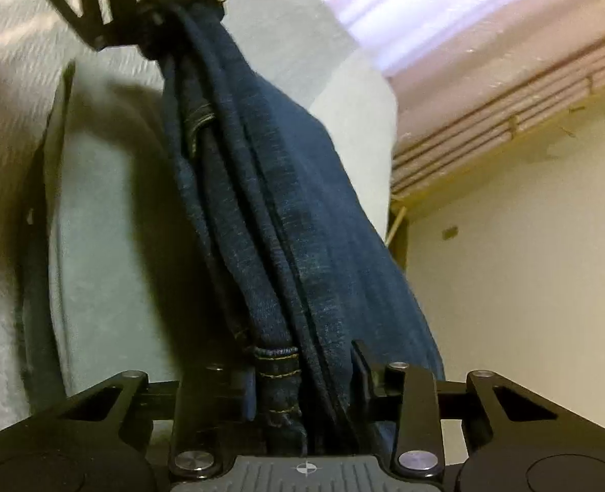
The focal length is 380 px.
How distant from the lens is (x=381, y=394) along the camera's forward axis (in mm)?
93

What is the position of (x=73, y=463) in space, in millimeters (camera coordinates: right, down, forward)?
(-39, 37, 48)

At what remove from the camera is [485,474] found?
0.049 meters

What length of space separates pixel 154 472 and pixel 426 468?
0.152ft

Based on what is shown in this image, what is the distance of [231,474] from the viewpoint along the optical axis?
5.3 centimetres

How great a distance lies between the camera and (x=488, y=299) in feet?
4.787

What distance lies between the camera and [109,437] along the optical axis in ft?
0.191

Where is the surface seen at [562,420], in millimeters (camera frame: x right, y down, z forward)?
(54, 36, 59)

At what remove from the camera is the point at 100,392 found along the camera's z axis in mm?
77

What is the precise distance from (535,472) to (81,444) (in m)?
0.080

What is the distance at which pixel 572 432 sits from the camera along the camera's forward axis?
0.054 metres

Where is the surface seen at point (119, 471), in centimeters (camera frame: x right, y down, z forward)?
(-3.0, 3.7, 4.9)

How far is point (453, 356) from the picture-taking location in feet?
4.599

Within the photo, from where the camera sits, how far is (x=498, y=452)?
54 millimetres
